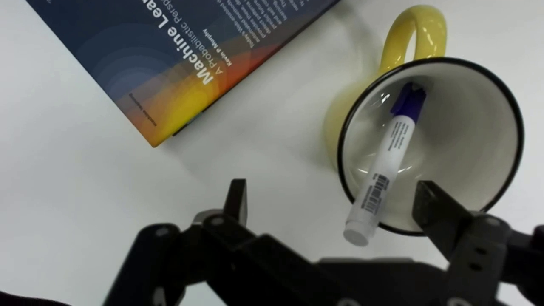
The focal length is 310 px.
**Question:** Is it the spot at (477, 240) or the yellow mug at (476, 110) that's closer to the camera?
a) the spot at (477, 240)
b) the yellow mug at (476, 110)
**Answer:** a

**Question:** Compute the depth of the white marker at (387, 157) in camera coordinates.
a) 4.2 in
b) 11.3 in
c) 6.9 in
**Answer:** c

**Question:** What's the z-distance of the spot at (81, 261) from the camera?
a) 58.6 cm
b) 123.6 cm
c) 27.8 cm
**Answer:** c

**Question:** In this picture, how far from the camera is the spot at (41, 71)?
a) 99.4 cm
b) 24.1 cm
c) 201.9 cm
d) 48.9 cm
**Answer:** b

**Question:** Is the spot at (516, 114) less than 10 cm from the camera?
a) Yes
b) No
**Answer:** b

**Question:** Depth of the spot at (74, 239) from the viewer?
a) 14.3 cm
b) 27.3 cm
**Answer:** b

